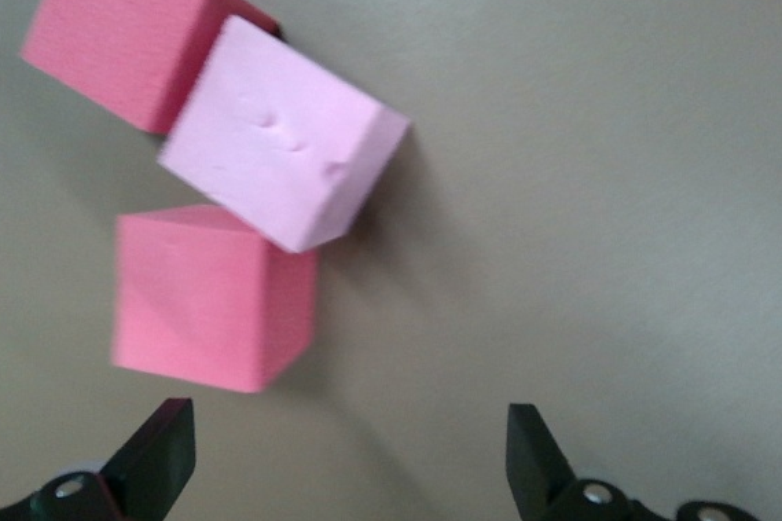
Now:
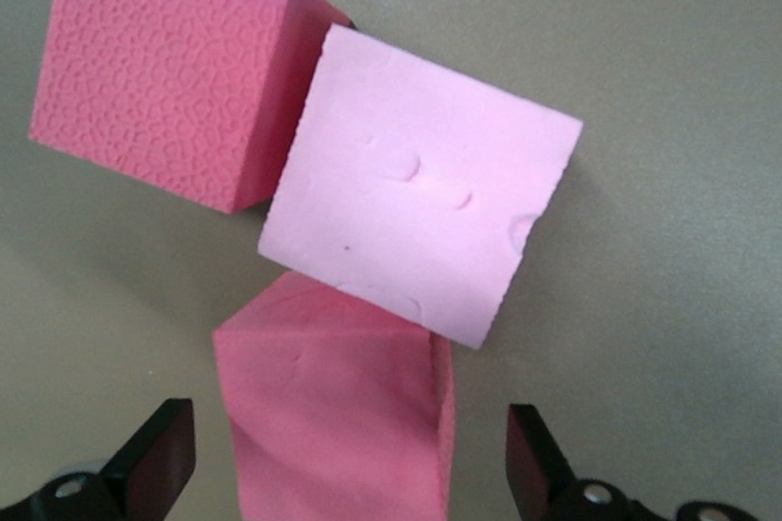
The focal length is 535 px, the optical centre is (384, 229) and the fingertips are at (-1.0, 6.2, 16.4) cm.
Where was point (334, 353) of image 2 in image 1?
[196, 243]
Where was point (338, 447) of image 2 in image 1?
[190, 314]
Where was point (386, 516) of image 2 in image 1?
[214, 372]
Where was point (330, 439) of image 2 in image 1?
[186, 306]
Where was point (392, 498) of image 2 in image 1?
[220, 359]
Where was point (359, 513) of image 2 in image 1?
[197, 368]
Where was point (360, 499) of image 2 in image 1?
[199, 357]
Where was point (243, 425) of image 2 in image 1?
[129, 287]
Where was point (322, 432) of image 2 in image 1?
[181, 300]
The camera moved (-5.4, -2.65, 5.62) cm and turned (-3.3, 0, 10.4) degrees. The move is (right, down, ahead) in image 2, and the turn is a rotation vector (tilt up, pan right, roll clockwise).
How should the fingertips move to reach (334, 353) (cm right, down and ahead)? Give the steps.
Match in image 1: (196, 243)
Lens distortion: small
Corrected for the turn = (196, 243) rotated by (3.3, 0, -10.4) degrees = (199, 246)
Disparity in x = 199 − 334 = -135 px
Pixels from centre = 199 − 384 = -185 px
Depth = (focal length × move right − pixels from centre × move ahead) / disparity = (535 × (-5.4) − (-185) × 5.62) / (-135) = (-2889 − (-1039.7)) / (-135) = -1849.3 / (-135) = 13.7 cm
Right of the camera = (x − centre x) × depth / focal length = (334 − 384) × 13.7 / 535 = -1.3 cm
Down from the camera = (y − centre y) × depth / focal length = (353 − 229) × 13.7 / 535 = 3.2 cm
Offset = (right, down, depth) − fingertips = (-1.3, 3.2, 13.7) − (-1.0, 6.2, 16.4) = (-0.3, -3.0, -2.7) cm
Would the fingertips close on that exact spot? no
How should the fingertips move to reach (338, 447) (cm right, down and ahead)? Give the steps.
Match in image 1: (190, 314)
Lens distortion: small
Corrected for the turn = (190, 314) rotated by (3.3, 0, -10.4) degrees = (207, 316)
Disparity in x = 207 − 338 = -131 px
Pixels from centre = 207 − 384 = -177 px
Depth = (focal length × move right − pixels from centre × move ahead) / disparity = (535 × (-5.4) − (-177) × 5.62) / (-131) = (-2889 − (-994.74)) / (-131) = -1894.26 / (-131) = 14.5 cm
Right of the camera = (x − centre x) × depth / focal length = (338 − 384) × 14.5 / 535 = -1.2 cm
Down from the camera = (y − centre y) × depth / focal length = (447 − 229) × 14.5 / 535 = 5.9 cm
Offset = (right, down, depth) − fingertips = (-1.2, 5.9, 14.5) − (-1.0, 6.2, 16.4) = (-0.2, -0.3, -1.9) cm
Would the fingertips close on that exact spot? yes
